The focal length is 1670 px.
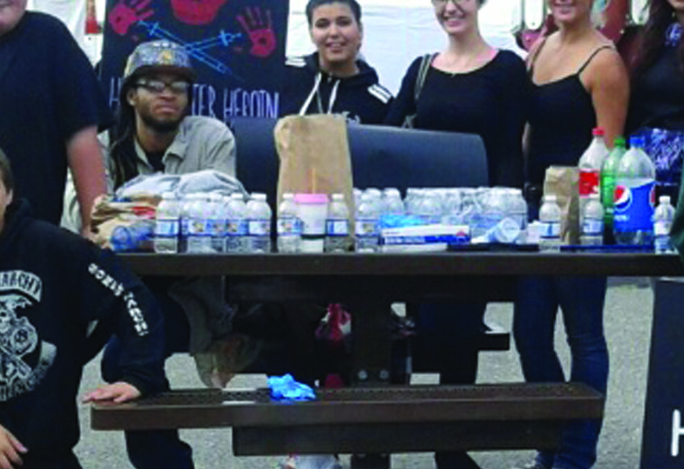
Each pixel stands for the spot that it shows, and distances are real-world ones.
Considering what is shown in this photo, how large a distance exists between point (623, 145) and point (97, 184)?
5.82 ft

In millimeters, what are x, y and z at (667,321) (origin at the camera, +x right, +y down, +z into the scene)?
(933, 251, 4779)

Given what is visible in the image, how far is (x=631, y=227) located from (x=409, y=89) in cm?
129

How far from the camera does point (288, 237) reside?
192 inches

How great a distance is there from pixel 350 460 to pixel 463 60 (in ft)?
4.94

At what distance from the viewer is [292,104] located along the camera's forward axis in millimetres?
6403

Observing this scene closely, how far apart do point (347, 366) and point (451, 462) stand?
79 cm

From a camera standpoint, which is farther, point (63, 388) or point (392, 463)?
point (392, 463)

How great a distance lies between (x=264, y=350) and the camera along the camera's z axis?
5561 millimetres

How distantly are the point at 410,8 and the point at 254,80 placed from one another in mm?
13702

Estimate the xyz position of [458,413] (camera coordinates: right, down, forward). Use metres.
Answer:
(0.33, 0.51, 4.73)

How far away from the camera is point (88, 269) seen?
467 centimetres

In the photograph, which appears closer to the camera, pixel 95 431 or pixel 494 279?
pixel 494 279

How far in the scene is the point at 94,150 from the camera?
16.7 ft

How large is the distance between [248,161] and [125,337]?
109 cm

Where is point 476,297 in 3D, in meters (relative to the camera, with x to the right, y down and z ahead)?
(0.42, 0.20, 5.20)

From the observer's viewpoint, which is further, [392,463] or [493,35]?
[493,35]

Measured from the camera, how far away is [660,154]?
5581 millimetres

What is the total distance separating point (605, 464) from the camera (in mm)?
6452

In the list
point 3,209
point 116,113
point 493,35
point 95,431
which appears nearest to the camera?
point 3,209

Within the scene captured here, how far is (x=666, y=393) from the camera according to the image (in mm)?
4759

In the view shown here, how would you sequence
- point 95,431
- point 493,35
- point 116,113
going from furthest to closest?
point 493,35 → point 95,431 → point 116,113

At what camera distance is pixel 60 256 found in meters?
4.68
